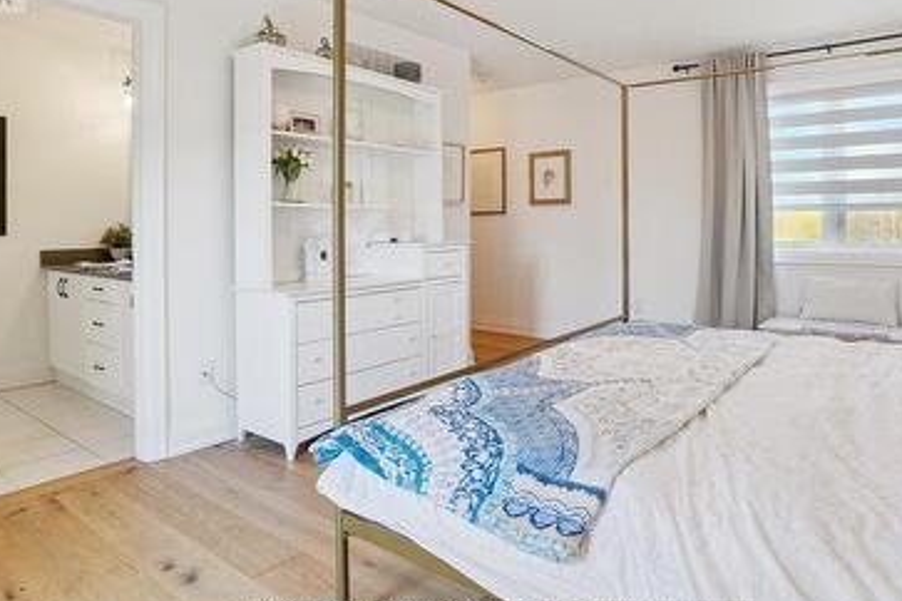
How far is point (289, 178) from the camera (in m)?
3.34
